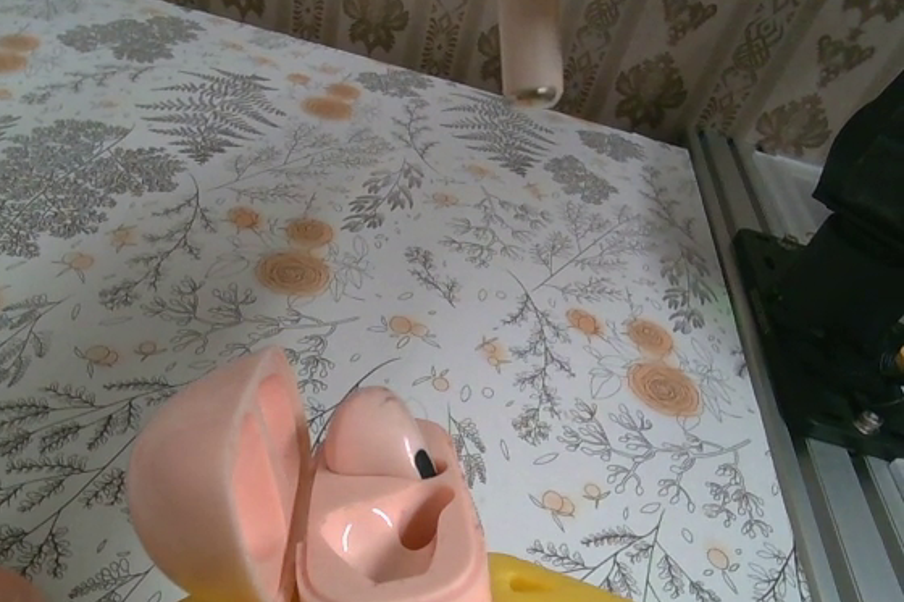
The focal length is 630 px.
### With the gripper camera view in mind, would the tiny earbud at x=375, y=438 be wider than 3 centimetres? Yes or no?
No.

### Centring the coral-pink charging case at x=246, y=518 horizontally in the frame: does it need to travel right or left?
right

